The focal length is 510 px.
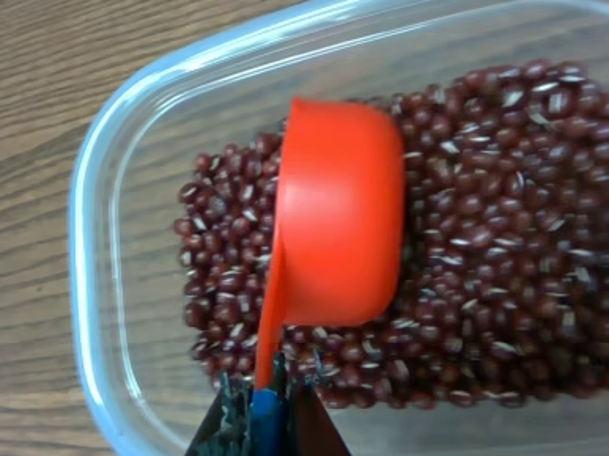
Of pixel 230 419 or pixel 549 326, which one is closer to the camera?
pixel 230 419

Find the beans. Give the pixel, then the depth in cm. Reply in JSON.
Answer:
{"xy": [538, 257], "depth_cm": 13.7}

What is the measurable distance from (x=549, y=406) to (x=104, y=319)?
0.14 m

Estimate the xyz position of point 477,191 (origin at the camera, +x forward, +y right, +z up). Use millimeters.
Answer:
(149, 50, 11)

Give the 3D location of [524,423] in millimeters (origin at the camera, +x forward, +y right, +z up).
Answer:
(166, 70, -63)

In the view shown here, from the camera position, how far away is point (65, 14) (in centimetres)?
24.3

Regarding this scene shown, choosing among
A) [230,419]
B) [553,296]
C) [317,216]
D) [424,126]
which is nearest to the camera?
[230,419]

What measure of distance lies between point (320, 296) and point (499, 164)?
0.215 ft

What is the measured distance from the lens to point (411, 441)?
0.17 meters

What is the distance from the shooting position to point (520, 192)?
0.14 m

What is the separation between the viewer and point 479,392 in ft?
0.46

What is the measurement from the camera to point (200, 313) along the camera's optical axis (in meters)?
0.16

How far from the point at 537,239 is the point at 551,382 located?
0.04m

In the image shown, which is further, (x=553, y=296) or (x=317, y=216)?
(x=553, y=296)

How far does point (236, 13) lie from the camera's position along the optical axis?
0.709 feet

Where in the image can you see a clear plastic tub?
(99, 208)

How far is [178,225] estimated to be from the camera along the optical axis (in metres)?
0.17

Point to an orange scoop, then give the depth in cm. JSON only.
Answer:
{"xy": [342, 208], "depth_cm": 11.4}

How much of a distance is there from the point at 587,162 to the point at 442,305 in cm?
5.4

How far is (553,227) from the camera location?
136mm
